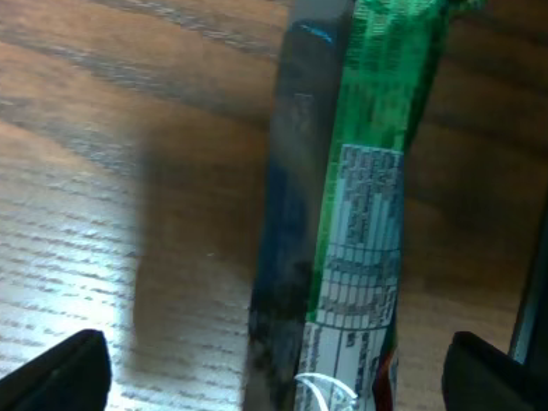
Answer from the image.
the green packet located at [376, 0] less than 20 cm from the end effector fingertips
yes
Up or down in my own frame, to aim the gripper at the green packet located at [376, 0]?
up
